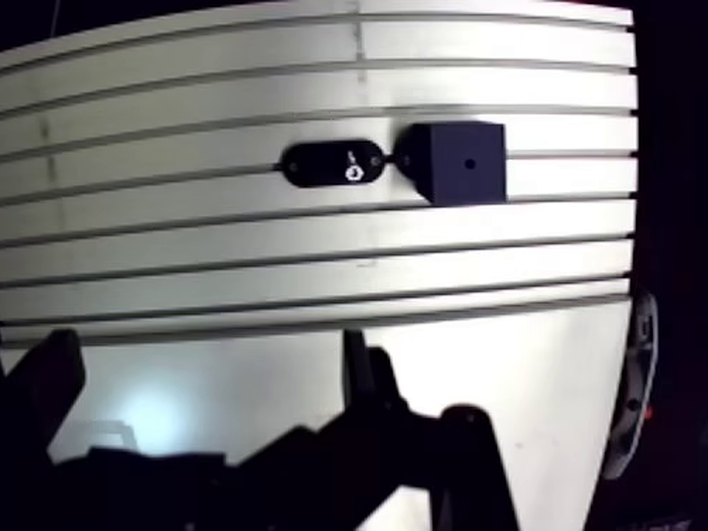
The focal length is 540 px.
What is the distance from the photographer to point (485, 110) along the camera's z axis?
555 mm

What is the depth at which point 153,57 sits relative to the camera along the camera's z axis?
500 millimetres

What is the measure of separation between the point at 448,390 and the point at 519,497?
228mm

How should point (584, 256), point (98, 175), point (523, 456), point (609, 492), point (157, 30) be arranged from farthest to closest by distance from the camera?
point (609, 492) → point (523, 456) → point (584, 256) → point (98, 175) → point (157, 30)

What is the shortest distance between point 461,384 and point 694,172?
1.52 meters

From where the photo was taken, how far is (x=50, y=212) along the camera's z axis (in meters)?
0.53

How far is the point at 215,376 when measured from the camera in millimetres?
595

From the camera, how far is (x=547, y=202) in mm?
588

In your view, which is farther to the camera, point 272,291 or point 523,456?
point 523,456

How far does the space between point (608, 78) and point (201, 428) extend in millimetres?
635

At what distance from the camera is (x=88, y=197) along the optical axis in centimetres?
53.4

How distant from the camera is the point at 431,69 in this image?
534 millimetres

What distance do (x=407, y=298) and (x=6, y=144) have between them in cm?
49.0

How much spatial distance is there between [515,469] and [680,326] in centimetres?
110.0

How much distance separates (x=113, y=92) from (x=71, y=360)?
1.476 feet

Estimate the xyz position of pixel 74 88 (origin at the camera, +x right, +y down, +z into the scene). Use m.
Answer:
(-0.294, -0.192, 0.499)

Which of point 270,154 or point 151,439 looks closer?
point 270,154

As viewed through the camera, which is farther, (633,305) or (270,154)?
(633,305)

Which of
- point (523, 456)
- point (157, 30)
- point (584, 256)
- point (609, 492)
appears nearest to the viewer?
point (157, 30)

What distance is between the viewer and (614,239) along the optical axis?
0.61m

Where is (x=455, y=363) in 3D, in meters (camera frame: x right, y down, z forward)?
(0.120, 0.114, 0.621)

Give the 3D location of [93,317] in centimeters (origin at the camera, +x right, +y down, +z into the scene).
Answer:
(-29.9, 5.9, 57.3)

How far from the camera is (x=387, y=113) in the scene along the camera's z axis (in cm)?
54.8
